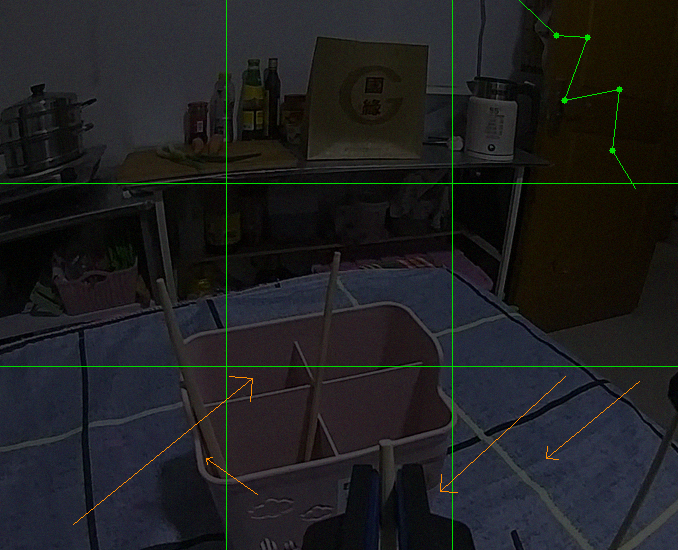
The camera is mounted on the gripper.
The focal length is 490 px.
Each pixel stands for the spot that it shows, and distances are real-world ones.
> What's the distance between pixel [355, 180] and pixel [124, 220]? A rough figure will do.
82cm
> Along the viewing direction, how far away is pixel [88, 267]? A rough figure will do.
113cm
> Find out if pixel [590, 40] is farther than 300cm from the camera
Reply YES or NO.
NO
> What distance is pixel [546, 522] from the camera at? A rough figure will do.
31cm
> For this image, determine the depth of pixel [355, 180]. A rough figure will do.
169cm
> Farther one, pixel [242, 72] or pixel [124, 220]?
Pixel [242, 72]
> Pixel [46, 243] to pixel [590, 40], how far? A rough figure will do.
172cm
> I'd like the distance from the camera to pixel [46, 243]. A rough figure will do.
116cm
